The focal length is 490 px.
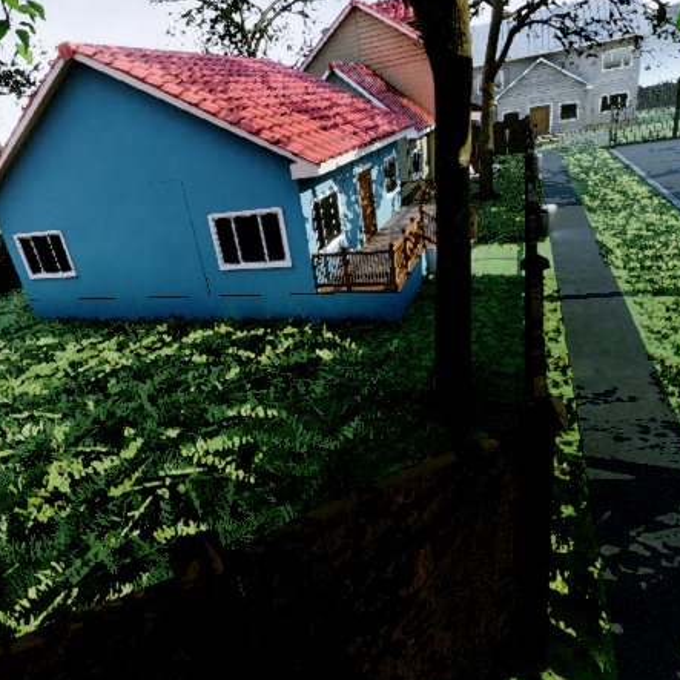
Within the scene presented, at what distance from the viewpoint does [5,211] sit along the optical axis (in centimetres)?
1367

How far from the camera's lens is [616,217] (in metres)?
17.2

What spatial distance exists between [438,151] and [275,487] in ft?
16.6

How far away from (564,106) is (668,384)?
122ft

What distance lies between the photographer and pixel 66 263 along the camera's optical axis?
13.8 metres

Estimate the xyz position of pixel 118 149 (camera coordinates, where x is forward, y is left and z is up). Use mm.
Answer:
(11600, 5463, 4689)

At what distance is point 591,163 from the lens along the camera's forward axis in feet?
90.5

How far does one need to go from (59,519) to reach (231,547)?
2603mm

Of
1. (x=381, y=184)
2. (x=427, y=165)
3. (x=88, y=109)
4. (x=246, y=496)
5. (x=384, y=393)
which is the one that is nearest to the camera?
(x=246, y=496)

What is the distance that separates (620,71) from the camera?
3860cm

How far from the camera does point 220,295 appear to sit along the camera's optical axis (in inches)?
495

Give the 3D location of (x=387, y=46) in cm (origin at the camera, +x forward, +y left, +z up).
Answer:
(2474, -233, 1484)

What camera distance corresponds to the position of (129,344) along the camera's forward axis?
11978 millimetres

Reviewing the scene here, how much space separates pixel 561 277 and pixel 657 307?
2.60m

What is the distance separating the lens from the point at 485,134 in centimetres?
2099

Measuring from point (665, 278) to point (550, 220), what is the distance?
4865 mm

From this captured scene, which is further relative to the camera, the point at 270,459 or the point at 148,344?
the point at 148,344

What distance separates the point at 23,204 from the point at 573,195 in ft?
66.7

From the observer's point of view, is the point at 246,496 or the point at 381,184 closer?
the point at 246,496

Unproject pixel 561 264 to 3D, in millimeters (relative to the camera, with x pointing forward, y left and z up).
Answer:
(13729, -5916, 2048)

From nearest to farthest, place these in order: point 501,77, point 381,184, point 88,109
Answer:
point 88,109 < point 381,184 < point 501,77

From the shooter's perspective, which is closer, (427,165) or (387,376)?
(387,376)

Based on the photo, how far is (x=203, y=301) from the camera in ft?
42.1
